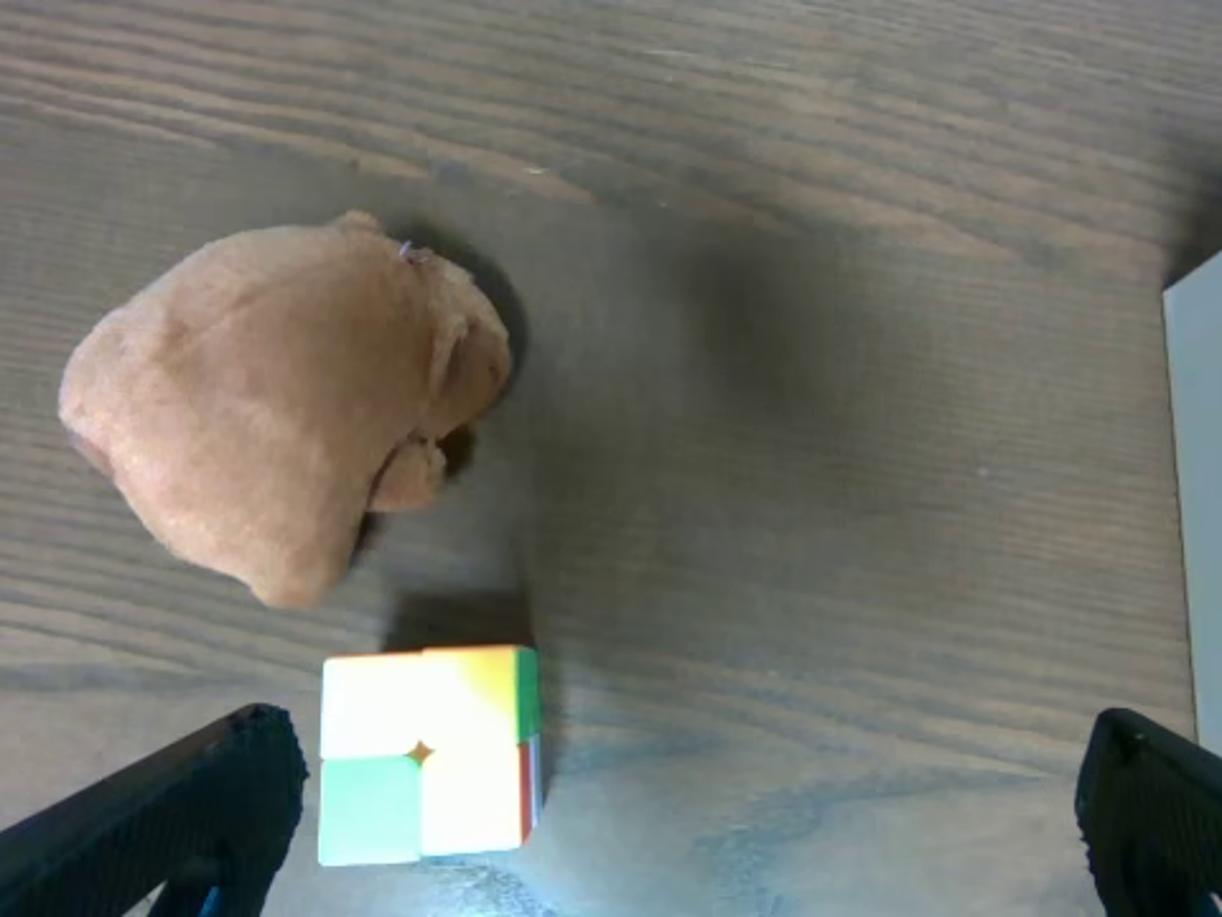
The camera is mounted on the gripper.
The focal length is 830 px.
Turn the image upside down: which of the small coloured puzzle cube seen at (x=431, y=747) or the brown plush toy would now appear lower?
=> the brown plush toy
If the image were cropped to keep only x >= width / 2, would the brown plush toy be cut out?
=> yes
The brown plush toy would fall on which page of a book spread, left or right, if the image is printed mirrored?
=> right
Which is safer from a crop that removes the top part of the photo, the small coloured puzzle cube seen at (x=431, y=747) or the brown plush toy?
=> the small coloured puzzle cube
